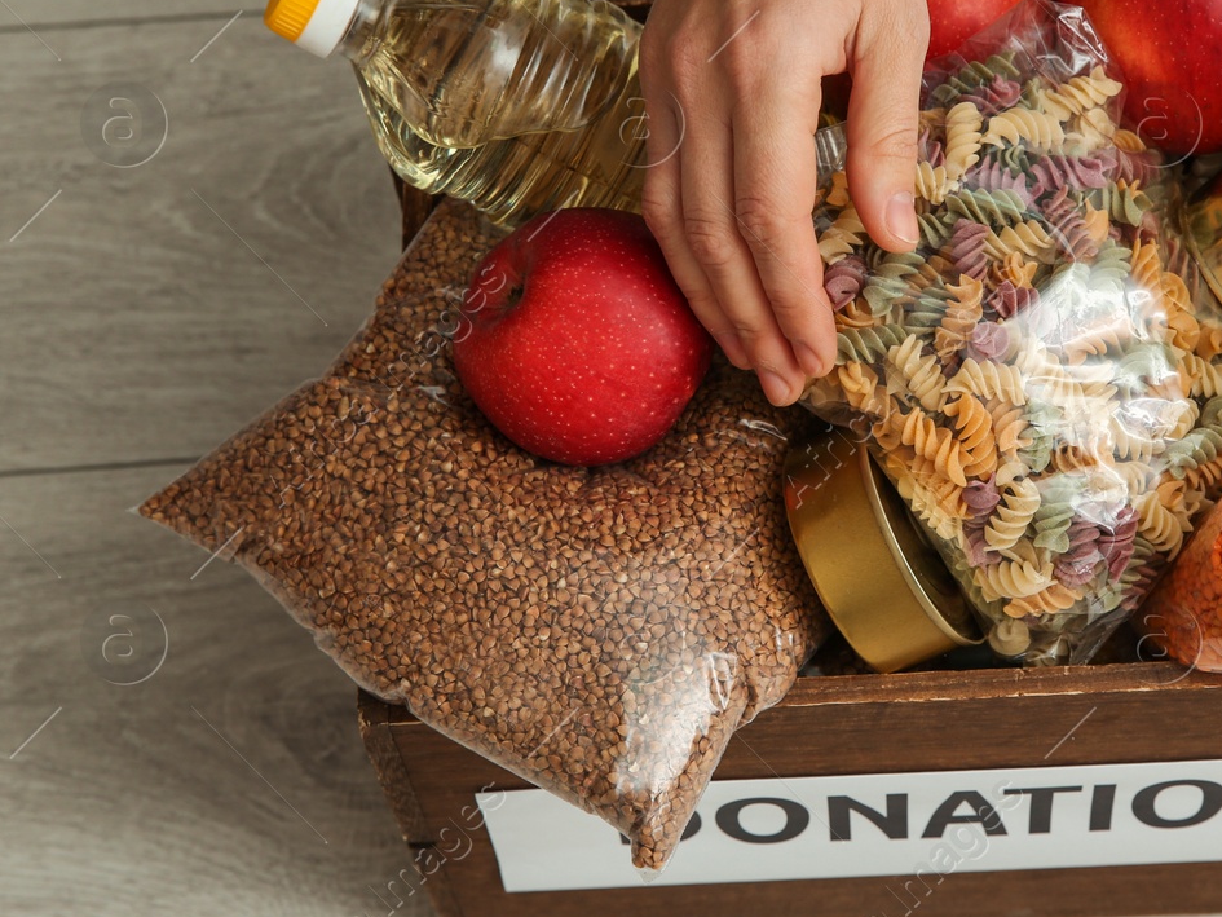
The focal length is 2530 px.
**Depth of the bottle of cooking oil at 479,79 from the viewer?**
76 cm

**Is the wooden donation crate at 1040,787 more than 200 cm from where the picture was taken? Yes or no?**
No

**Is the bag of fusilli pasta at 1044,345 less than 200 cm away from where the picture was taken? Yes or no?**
Yes

